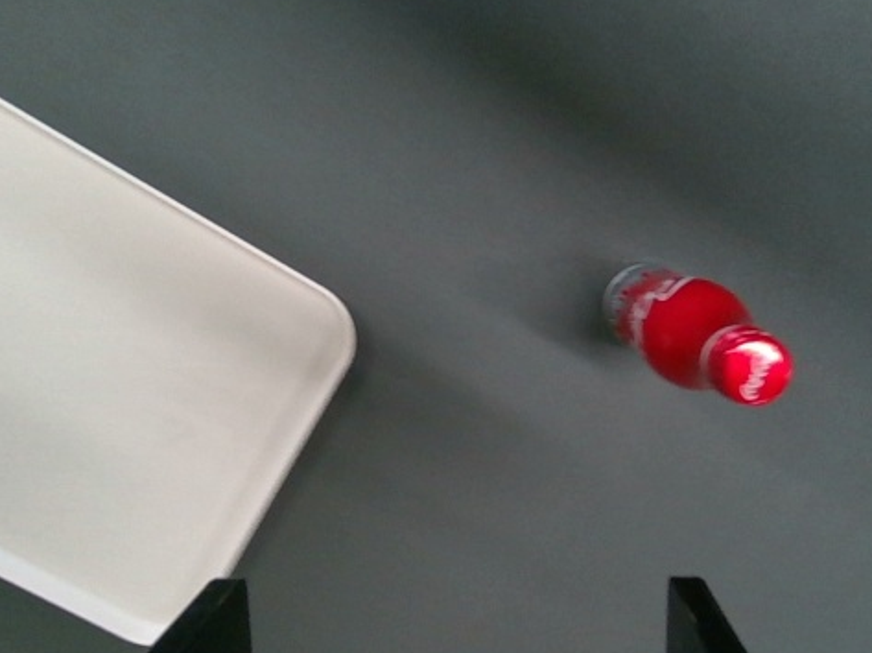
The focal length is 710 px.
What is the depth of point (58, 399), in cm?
42.0
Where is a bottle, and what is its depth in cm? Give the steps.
Location: (694, 331)
Edges: (661, 375), (733, 296)
Apparent size = √((733 - 661)² + (375 - 296)²) = 107 px
True size ≈ 4.5 cm
Depth = focal length × true size / apparent size = 710 × 4.5 / 107 = 29.9 cm
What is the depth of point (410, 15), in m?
0.399
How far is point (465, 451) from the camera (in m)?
0.436
